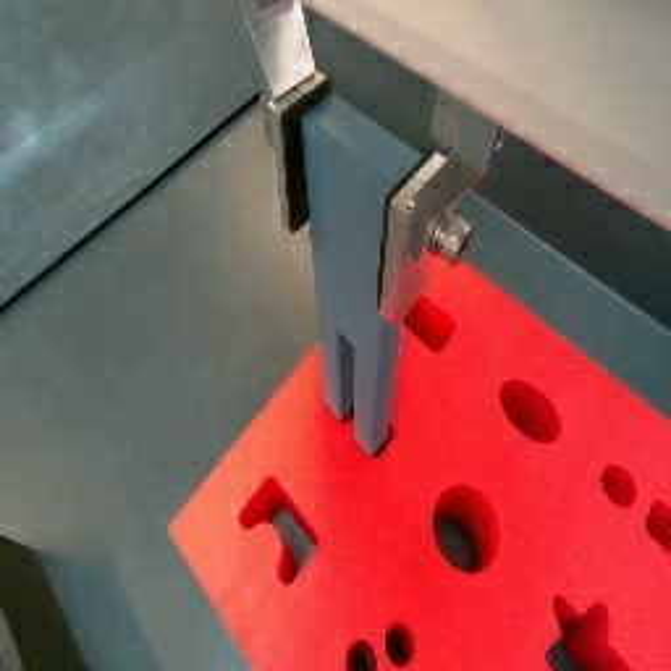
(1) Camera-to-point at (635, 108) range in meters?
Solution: 0.062 m.
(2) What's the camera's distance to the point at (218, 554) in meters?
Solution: 0.219 m.
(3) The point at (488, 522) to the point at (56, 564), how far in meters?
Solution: 0.276 m.
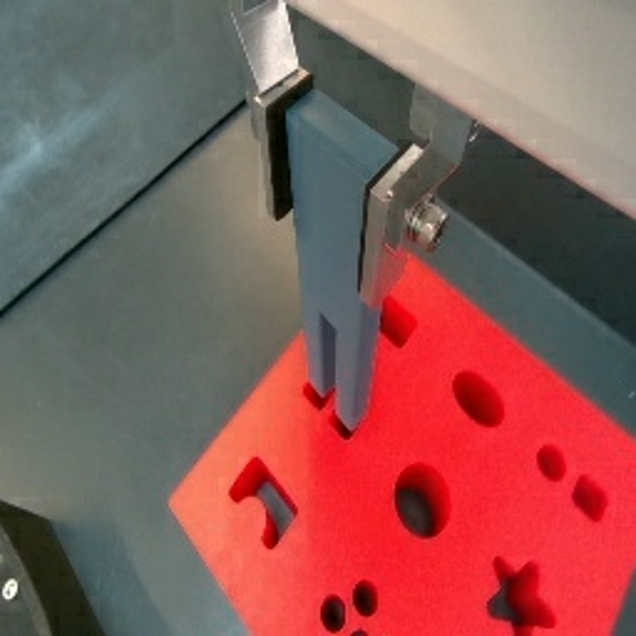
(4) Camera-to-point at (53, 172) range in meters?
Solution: 0.389 m.
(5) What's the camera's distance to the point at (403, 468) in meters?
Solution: 0.252 m.
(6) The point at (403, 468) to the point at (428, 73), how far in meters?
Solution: 0.208 m.
